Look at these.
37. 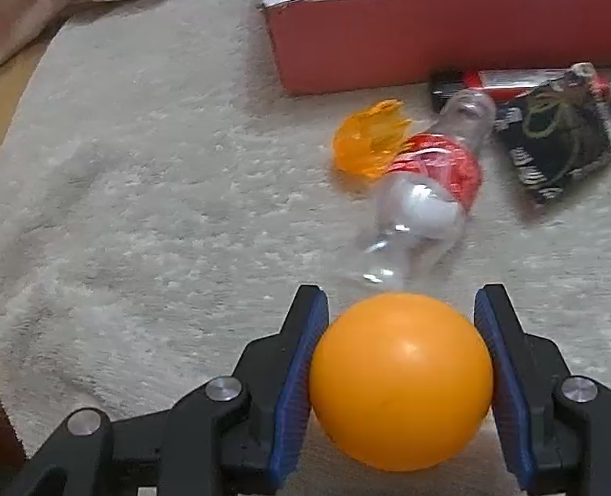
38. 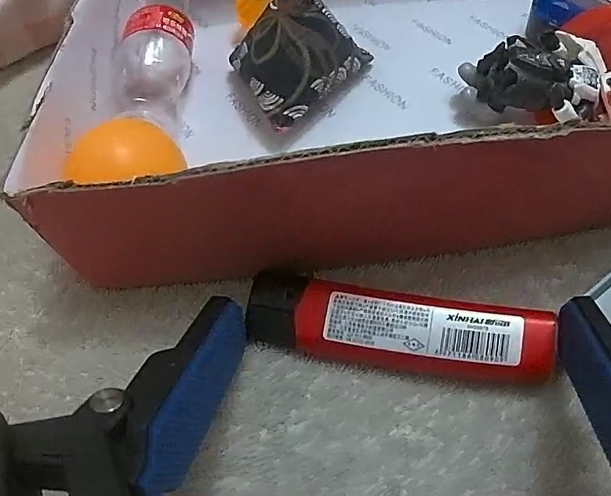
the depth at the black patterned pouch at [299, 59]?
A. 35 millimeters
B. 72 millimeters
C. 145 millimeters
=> C
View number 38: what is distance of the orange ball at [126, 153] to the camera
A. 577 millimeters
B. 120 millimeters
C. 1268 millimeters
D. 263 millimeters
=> B
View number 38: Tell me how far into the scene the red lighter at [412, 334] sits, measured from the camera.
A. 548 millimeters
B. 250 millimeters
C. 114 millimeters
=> C
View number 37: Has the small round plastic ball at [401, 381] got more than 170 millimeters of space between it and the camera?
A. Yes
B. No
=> B
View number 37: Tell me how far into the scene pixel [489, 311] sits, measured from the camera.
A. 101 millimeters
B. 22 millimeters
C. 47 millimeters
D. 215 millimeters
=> A
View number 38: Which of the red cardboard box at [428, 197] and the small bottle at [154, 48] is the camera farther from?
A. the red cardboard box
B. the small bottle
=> B
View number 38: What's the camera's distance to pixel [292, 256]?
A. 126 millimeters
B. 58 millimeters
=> A
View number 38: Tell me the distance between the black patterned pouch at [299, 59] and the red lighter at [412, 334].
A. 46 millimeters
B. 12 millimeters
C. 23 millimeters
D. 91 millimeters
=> D
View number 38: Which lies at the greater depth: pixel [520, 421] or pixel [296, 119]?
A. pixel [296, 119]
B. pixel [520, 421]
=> A
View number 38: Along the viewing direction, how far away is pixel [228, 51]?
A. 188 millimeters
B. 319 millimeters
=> A
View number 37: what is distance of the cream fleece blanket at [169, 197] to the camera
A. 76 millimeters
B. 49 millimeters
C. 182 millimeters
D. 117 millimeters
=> C
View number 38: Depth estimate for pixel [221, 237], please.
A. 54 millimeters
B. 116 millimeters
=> B
